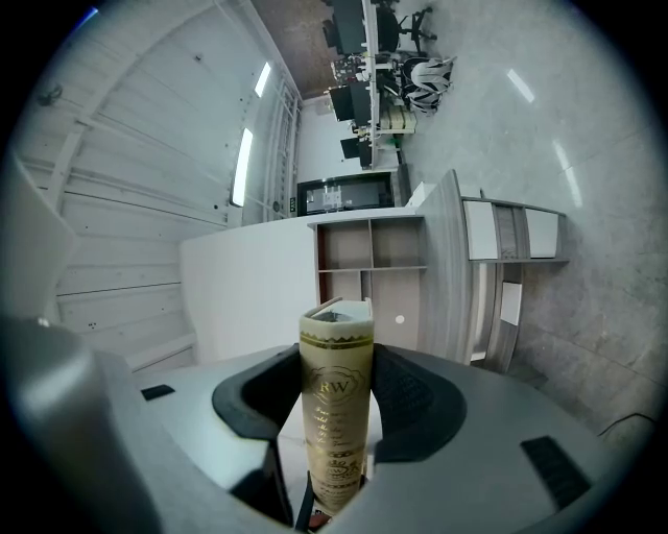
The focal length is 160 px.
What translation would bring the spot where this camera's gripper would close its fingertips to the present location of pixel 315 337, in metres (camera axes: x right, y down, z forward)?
(-0.005, -0.014, -0.023)

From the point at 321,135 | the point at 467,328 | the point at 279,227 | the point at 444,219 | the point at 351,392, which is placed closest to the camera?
the point at 351,392

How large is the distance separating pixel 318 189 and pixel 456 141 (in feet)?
10.351

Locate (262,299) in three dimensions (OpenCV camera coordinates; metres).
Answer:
(-0.540, 0.235, 1.081)

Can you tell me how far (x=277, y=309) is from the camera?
3.474 feet

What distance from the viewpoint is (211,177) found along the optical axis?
164.5 centimetres

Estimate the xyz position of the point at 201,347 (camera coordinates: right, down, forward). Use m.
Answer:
(-1.448, 0.864, 1.286)

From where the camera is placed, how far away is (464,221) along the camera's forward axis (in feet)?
1.347

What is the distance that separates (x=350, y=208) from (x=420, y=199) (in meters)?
2.603

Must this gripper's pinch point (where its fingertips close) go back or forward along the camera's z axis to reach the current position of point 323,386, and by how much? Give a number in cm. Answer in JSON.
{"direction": "back", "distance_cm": 2.6}

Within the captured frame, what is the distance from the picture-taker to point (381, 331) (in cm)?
91.1

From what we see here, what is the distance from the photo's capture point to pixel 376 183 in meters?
3.460

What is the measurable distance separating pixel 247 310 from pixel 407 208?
132.8cm

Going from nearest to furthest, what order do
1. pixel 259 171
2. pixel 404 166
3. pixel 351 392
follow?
pixel 351 392
pixel 259 171
pixel 404 166

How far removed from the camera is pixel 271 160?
279.2cm

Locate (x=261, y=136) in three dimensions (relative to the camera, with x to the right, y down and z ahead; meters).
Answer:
(-1.528, -2.693, 2.486)

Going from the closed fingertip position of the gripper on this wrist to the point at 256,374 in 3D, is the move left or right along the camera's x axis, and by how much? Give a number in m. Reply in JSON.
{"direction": "left", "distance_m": 0.027}

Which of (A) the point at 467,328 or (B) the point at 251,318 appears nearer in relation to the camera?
(A) the point at 467,328

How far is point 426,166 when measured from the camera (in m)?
2.050

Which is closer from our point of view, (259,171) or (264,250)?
(264,250)

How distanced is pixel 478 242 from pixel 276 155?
387.9 centimetres

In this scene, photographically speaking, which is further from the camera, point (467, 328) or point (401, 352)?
point (467, 328)

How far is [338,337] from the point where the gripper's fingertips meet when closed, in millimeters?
31

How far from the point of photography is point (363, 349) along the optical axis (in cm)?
8.4

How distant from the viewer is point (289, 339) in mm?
1049

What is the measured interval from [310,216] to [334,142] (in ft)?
12.722

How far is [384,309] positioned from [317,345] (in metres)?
0.899
